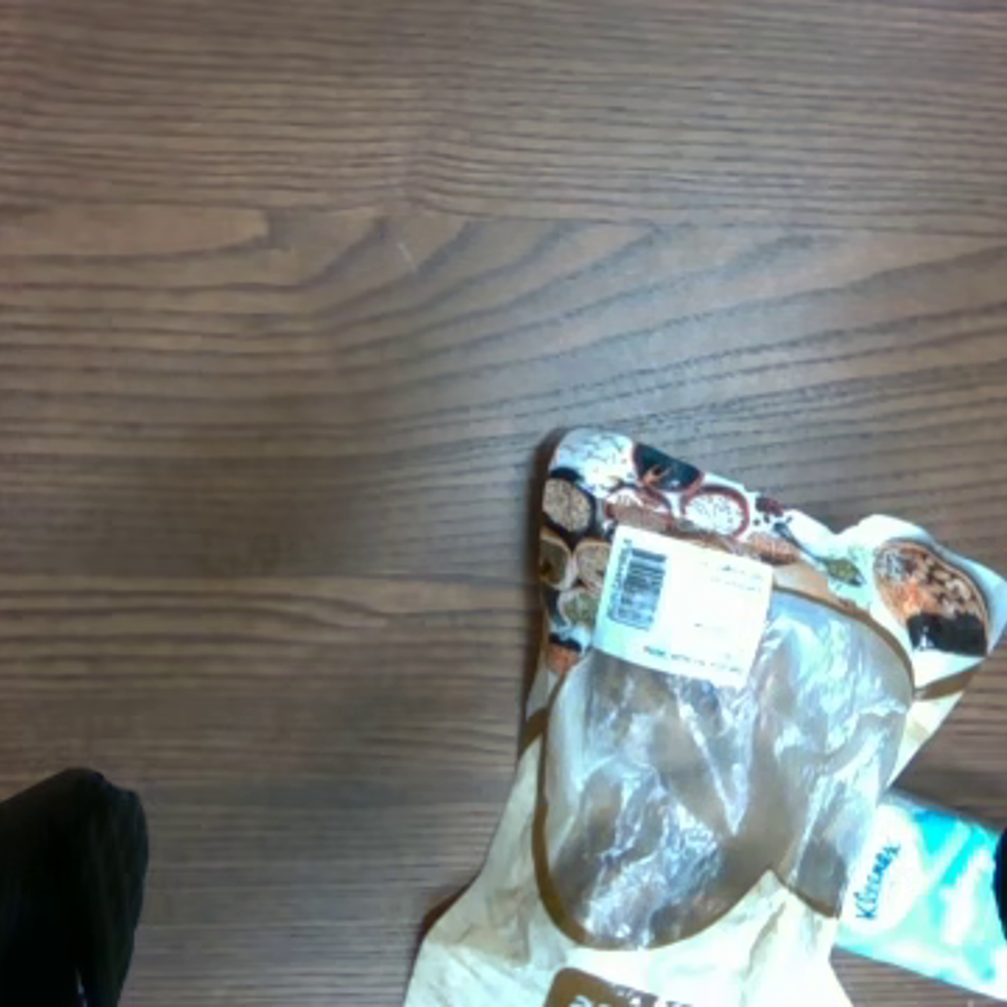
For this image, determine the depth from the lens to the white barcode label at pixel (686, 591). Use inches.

The depth is 11 inches.

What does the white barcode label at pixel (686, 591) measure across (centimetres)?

About 5 centimetres.

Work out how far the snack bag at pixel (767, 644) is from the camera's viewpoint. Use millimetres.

Looks like 272 millimetres.

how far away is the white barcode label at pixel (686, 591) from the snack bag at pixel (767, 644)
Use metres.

About 0.03 metres.

